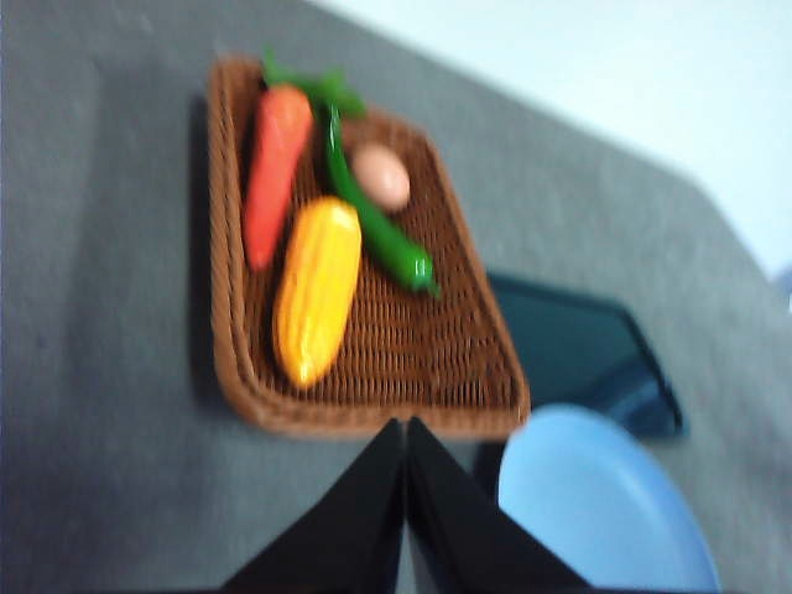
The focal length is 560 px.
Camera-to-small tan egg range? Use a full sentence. Seen from the camera, the small tan egg lies at a depth of 450 millimeters.
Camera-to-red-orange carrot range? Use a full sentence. Seen from the camera, the red-orange carrot lies at a depth of 374 millimeters.
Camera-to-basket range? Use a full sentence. Seen from the camera, the basket lies at a depth of 389 millimeters.
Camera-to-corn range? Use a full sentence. Seen from the camera, the corn lies at a depth of 325 millimeters.
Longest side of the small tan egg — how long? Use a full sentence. The object referred to as the small tan egg is roughly 66 millimeters long.
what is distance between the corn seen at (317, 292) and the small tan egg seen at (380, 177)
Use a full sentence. The 3D distance between the corn and the small tan egg comes to 159 millimeters.
